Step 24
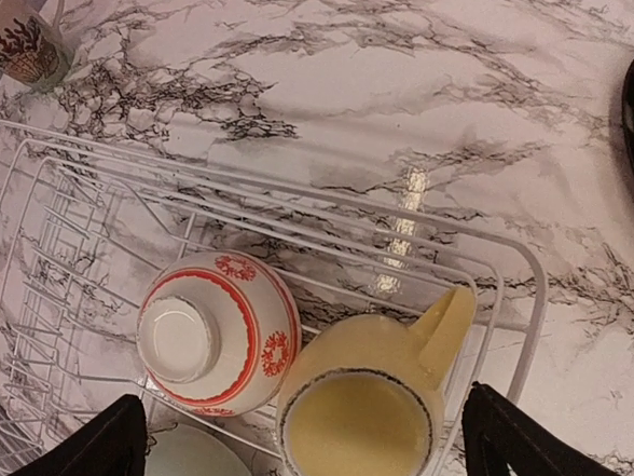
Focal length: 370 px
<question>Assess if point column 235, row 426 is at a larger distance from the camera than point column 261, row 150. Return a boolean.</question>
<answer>False</answer>
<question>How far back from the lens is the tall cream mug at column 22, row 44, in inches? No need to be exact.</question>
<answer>11in</answer>
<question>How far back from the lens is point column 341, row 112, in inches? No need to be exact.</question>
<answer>11in</answer>
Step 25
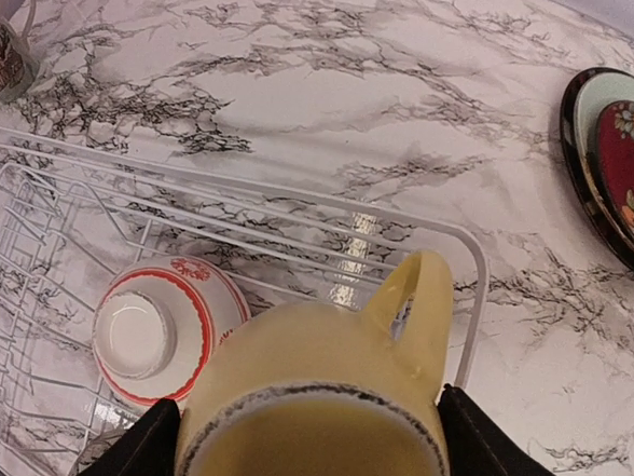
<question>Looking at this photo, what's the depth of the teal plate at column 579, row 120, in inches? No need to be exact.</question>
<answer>10in</answer>
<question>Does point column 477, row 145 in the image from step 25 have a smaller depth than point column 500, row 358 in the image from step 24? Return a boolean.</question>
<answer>False</answer>
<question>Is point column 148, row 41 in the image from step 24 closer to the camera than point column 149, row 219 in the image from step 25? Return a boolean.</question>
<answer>False</answer>
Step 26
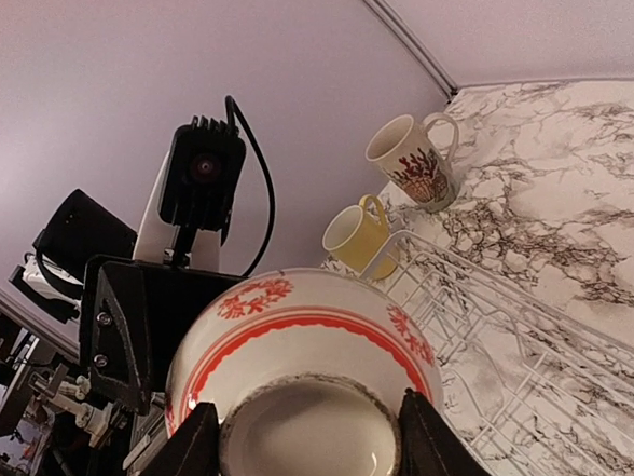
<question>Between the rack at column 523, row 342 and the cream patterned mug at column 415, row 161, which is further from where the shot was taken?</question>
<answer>The cream patterned mug</answer>
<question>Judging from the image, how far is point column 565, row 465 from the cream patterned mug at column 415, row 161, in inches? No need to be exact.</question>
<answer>16in</answer>
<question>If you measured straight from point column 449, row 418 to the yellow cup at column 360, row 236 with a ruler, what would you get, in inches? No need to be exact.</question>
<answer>11in</answer>
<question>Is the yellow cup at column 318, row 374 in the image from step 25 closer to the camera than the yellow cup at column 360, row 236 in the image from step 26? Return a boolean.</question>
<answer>True</answer>
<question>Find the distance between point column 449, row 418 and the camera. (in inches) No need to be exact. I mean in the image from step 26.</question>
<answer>13in</answer>
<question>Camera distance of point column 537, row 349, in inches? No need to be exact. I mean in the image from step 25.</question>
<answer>10in</answer>
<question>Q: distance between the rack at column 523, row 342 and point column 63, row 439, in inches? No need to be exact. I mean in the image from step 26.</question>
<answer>148in</answer>
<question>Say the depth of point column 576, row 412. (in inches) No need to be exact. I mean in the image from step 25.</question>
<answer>9in</answer>
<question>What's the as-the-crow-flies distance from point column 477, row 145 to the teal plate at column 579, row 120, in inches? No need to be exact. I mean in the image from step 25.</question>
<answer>4in</answer>
